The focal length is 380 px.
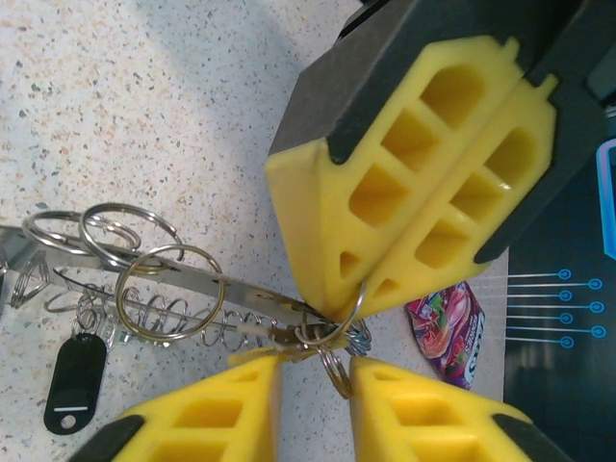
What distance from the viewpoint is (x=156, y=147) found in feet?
0.780

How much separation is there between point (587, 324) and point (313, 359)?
1.551ft

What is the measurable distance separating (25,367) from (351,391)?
175 millimetres

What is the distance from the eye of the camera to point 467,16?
6.4 cm

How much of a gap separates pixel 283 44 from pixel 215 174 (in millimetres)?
150

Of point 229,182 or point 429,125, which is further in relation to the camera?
point 229,182

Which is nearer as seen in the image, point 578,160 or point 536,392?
point 578,160

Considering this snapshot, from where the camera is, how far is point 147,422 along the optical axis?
0.062 metres

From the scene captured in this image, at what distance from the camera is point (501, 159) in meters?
0.082

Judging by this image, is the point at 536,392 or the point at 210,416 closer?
the point at 210,416

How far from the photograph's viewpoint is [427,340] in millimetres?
406

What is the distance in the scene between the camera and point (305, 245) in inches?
3.19

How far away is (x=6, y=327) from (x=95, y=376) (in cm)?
4.7

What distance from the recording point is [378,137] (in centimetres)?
6.8

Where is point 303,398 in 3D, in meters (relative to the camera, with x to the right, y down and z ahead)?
(-0.005, 0.129, 0.296)

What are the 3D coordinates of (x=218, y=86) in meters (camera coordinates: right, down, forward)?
(-0.068, -0.110, 0.277)

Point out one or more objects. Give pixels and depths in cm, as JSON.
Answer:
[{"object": "black tag", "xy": [72, 380], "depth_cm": 18.5}]

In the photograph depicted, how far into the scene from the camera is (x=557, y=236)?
637mm
